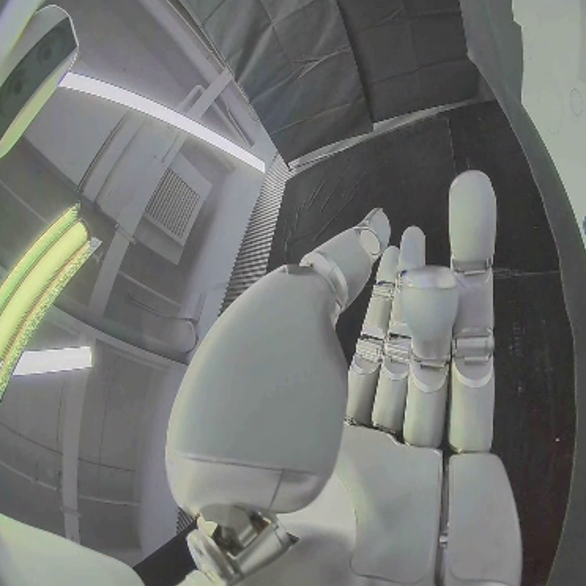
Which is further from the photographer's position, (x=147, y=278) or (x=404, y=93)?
(x=147, y=278)

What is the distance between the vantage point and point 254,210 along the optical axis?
5.575 ft

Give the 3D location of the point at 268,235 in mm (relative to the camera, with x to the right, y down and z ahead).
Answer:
(-163, -301, 1395)

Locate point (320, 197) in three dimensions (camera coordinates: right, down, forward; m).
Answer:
(0.151, -0.445, 1.195)

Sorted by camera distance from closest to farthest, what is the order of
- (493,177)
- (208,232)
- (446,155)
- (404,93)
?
(493,177) < (446,155) < (404,93) < (208,232)

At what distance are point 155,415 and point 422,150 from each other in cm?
223.6

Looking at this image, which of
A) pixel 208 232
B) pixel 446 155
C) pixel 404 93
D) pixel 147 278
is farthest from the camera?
pixel 208 232

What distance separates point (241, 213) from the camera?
6.567ft

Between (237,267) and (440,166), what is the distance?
1.338 metres

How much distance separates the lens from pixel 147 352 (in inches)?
56.80

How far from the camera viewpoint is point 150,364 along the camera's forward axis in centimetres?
147.3

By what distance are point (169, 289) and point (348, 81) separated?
174.9 centimetres

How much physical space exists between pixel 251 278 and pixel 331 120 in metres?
0.938

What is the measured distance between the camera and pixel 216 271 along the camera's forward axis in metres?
1.813

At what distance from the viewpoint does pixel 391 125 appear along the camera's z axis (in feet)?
3.442

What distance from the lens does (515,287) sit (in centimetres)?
46.9

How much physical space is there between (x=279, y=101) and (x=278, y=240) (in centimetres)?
70.7

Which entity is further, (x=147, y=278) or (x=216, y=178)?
(x=216, y=178)

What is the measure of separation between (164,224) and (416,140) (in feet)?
6.251

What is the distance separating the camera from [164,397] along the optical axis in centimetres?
146.4

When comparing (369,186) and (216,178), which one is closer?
(369,186)

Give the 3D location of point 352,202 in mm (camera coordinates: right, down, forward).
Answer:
(290, -371, 1021)

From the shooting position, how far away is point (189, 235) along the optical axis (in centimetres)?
182.5
